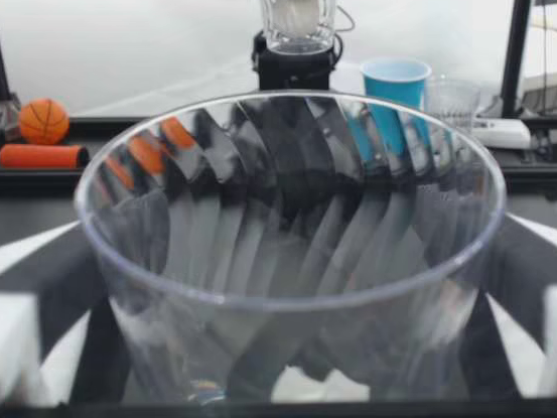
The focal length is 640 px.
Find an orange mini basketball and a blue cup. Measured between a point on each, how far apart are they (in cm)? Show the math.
Orange mini basketball: at (43, 120), depth ≈ 88.1 cm
Blue cup: at (395, 86), depth ≈ 82.3 cm
Difference in the image plane ≈ 47.5 cm
Depth difference = 88.1 - 82.3 = 5.8 cm
Distance = √(difference in the image plane² + depth difference²) = √(47.5² + 5.8²) = 47.9 cm
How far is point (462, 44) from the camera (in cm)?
101.1
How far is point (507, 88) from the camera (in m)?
0.933
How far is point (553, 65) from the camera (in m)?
1.125
